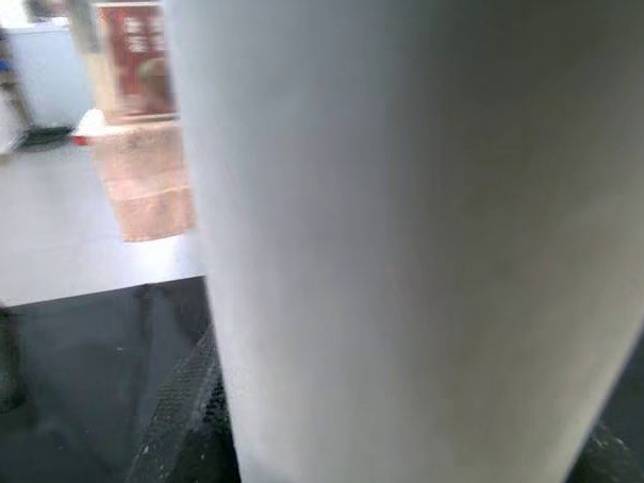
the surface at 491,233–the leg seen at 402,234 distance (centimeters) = 0.9
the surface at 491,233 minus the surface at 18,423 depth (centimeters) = -20.0
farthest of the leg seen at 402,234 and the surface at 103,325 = surface at 103,325
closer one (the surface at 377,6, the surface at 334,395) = surface at 377,6
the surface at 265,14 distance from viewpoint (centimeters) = 3.8
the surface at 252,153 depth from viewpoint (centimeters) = 4.4
